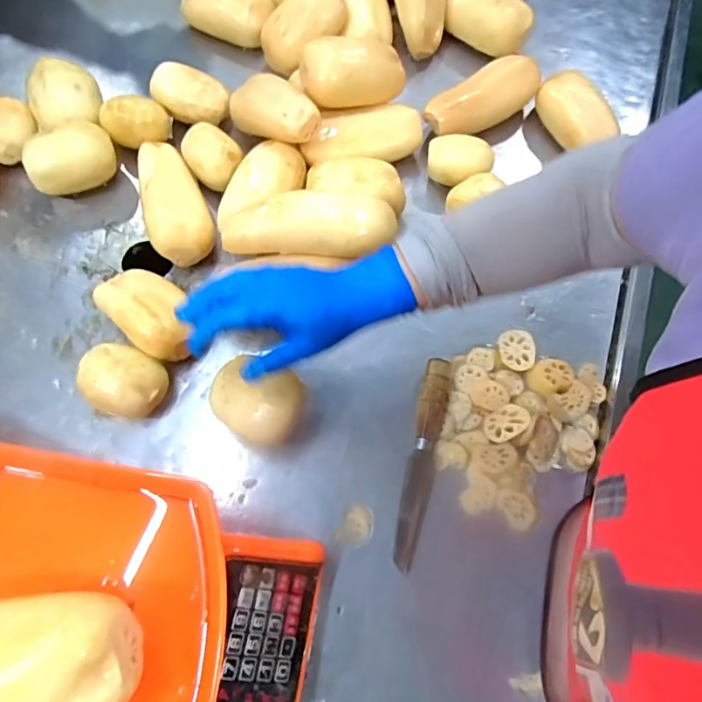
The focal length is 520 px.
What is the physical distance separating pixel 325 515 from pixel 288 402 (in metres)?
0.119

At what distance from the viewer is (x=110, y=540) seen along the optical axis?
390mm

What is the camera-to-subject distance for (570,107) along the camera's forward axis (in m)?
0.637

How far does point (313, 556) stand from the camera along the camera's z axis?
446mm

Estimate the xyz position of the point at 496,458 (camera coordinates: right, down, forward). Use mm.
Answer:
(142, 105, 507)

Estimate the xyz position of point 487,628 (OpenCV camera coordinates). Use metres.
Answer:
(0.123, 0.250, 0.469)

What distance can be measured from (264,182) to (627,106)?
1.686 feet

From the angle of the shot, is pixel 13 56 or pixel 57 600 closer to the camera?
pixel 57 600

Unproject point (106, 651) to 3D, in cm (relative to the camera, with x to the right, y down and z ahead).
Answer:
(-14.7, 18.0, 31.4)

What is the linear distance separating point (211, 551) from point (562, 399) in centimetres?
36.9

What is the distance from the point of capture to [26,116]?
2.064 feet

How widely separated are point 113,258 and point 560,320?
51.5cm

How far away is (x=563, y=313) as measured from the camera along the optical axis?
582 millimetres

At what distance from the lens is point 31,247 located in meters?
0.611

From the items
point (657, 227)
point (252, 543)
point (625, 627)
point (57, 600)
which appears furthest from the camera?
point (252, 543)

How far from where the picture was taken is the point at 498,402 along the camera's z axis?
525mm

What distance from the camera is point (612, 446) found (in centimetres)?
27.7

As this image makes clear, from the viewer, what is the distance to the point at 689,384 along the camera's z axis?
9.39 inches

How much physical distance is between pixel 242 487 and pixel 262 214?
27.1 cm

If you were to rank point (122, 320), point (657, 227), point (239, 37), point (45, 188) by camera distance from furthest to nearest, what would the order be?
point (239, 37) > point (45, 188) > point (122, 320) > point (657, 227)

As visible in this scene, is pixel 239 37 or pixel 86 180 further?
pixel 239 37

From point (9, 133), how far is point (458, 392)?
1.994 ft

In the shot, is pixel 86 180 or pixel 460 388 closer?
pixel 460 388
